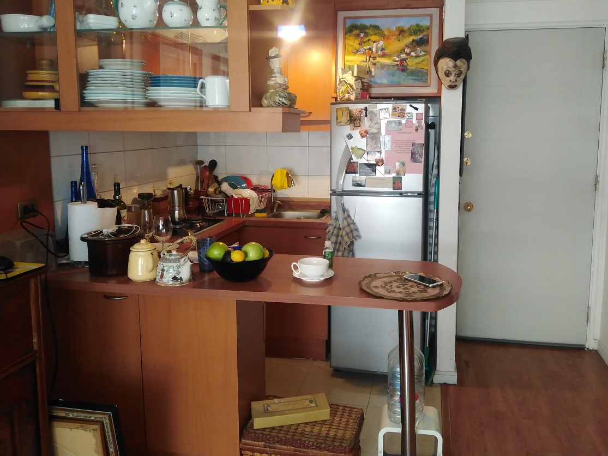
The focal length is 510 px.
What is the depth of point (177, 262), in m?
1.711
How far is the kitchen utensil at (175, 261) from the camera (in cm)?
177.6
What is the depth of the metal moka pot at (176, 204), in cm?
282.0
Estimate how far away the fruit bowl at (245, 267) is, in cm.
187.8
